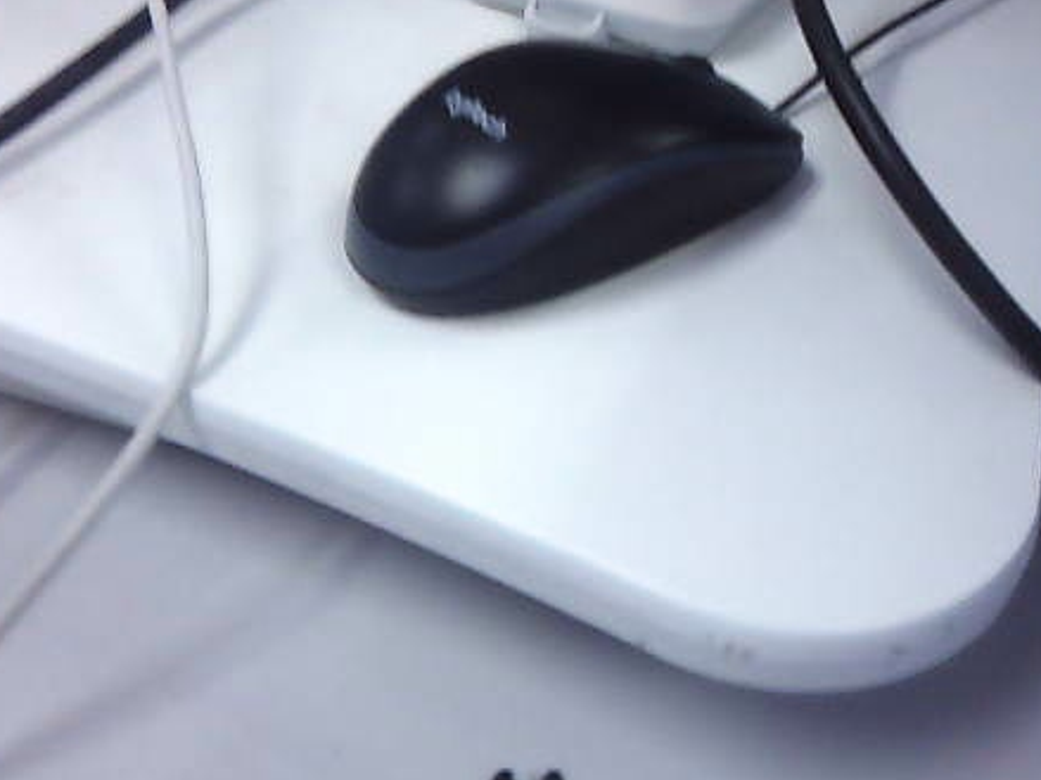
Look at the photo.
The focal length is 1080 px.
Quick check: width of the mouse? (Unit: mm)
54 millimeters
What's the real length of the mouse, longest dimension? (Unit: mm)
94 millimeters
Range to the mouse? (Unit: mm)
212 millimeters
